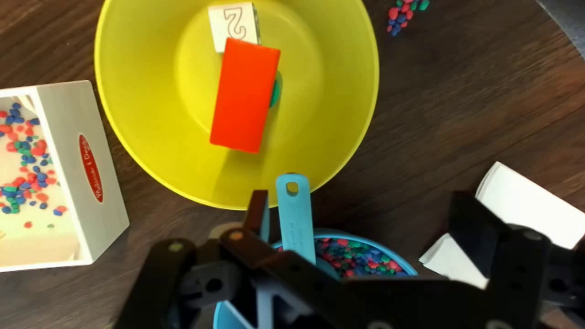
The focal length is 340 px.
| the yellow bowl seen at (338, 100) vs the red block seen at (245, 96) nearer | The red block. |
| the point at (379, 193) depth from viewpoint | 30.5 centimeters. |
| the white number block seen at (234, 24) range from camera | 22.8 centimeters. |
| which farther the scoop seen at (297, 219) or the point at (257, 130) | The scoop seen at (297, 219). |
